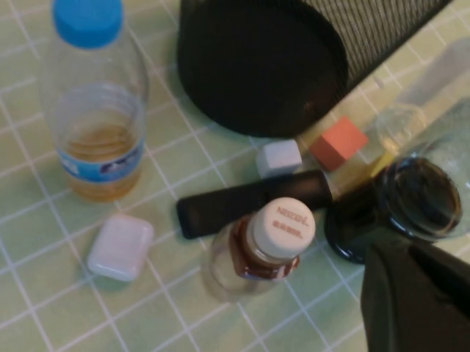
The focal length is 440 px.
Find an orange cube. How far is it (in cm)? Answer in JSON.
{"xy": [340, 142], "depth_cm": 41.7}
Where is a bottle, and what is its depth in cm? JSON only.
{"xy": [93, 80], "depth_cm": 23.3}
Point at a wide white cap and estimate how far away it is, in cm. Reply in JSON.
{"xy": [283, 226], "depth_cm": 23.8}
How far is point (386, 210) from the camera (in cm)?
32.3
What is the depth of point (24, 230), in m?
0.374
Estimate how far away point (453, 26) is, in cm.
55.1
